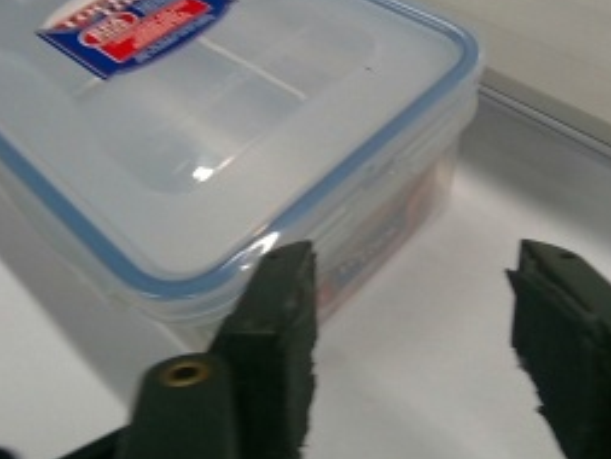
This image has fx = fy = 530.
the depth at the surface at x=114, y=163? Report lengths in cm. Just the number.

14.9

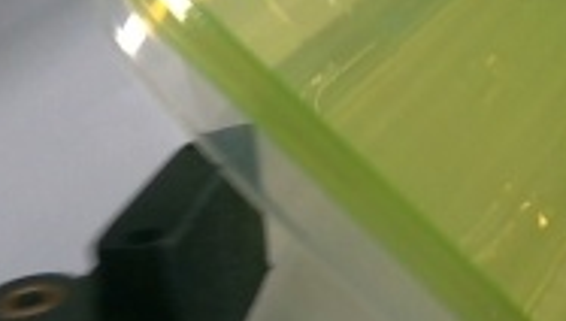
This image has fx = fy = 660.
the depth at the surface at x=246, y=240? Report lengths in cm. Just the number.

9.9

